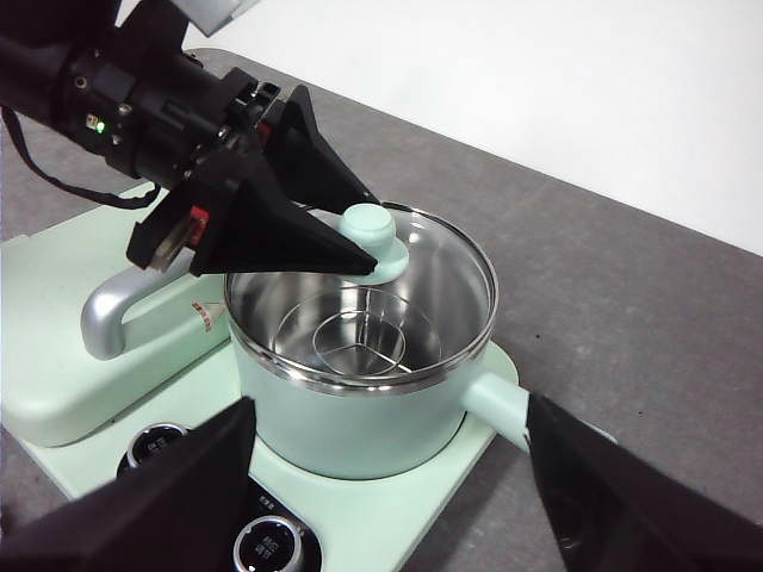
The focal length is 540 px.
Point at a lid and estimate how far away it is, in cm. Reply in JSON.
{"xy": [340, 334], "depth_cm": 36.1}
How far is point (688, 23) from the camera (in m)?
0.555
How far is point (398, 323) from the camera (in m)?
0.361
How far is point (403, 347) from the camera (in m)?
0.351
